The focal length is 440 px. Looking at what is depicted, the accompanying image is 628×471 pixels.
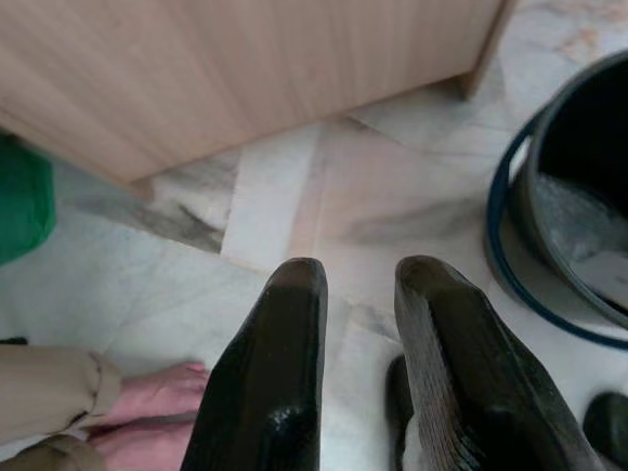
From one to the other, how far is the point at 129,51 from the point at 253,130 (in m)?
0.243

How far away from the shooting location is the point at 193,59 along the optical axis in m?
0.454

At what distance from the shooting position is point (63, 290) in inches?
31.33

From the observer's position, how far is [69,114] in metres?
0.486

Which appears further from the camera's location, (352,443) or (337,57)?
(352,443)

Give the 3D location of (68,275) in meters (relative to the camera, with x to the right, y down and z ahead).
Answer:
(-0.432, 0.071, 0.798)

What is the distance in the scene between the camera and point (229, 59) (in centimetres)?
47.1

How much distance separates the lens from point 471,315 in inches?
2.65

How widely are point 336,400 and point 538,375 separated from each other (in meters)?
0.642

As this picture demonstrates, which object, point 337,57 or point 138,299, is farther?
point 138,299

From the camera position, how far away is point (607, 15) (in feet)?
2.423

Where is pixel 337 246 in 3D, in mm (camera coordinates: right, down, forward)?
(38, 18, 715)

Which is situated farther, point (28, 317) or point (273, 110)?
point (28, 317)

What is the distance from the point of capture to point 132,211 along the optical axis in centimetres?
78.5

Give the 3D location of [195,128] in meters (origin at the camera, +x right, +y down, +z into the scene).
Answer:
(-0.155, -0.140, 0.591)

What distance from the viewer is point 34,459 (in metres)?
0.546

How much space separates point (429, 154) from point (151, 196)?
475 millimetres

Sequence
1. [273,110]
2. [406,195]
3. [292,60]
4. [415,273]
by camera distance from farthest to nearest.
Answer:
[406,195]
[273,110]
[292,60]
[415,273]

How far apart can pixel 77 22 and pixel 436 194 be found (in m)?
0.528

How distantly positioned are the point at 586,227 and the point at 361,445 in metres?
0.454

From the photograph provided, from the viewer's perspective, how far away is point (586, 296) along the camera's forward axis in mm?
377

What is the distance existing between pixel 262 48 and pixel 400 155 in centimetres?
33.3

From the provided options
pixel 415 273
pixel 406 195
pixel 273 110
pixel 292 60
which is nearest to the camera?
pixel 415 273
